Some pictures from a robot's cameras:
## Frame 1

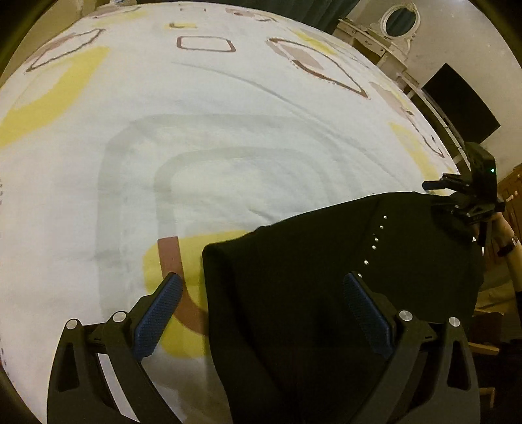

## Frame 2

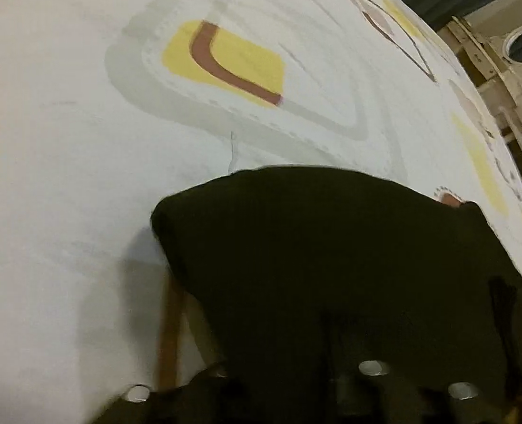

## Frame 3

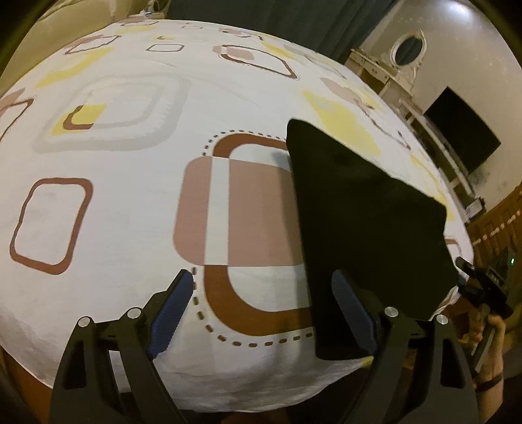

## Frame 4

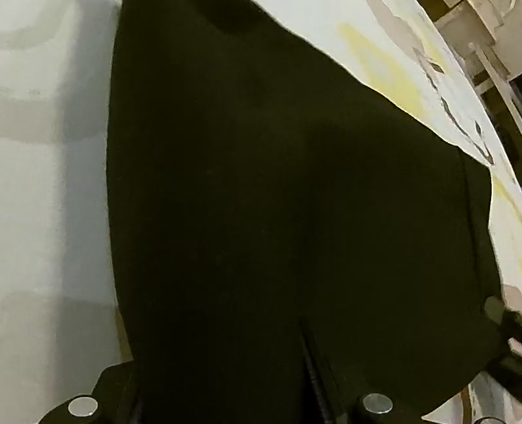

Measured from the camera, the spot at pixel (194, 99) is 11.0cm away.
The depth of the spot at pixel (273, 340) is 9.1cm.
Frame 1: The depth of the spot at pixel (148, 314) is 6.8cm.
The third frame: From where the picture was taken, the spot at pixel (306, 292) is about 16.5cm away.
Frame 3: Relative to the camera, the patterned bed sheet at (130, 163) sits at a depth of 16.6cm.
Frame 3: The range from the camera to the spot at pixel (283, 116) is 31.0cm.
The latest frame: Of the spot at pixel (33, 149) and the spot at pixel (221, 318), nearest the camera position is the spot at pixel (221, 318).
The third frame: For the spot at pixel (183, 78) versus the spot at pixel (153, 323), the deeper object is the spot at pixel (183, 78).
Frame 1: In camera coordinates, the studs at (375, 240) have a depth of 16.3cm.
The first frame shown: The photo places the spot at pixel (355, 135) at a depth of 26.2cm.
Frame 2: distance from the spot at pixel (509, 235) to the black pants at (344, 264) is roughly 52.7cm
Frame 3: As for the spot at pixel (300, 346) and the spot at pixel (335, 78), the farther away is the spot at pixel (335, 78).
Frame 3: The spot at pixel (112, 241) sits 12.6cm from the camera.
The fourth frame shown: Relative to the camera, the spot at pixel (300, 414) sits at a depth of 8.6cm.
